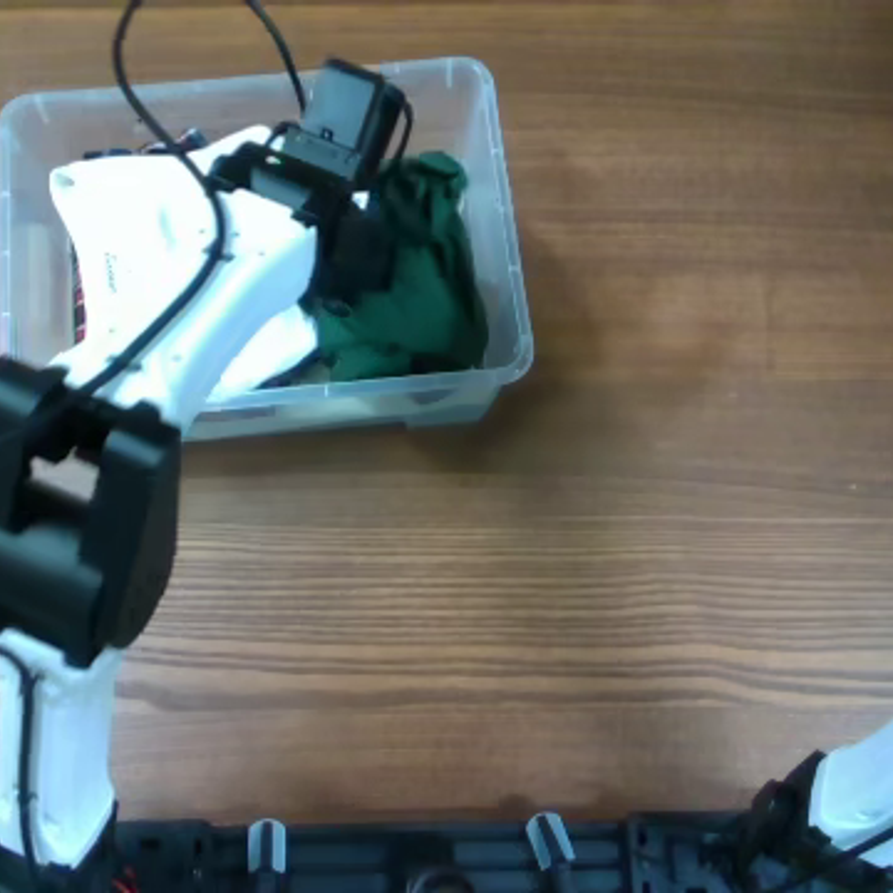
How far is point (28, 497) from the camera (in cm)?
53.0
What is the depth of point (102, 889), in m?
0.713
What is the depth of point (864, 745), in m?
0.660
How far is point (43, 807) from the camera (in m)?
0.634
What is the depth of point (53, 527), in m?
0.522
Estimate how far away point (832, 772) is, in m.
0.677
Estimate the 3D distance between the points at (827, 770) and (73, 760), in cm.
44.2
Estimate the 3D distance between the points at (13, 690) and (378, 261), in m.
0.403
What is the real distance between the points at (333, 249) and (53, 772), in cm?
33.1
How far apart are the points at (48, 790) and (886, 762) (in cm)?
46.0
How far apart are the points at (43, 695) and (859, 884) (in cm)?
49.1
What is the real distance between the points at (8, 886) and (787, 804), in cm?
48.1
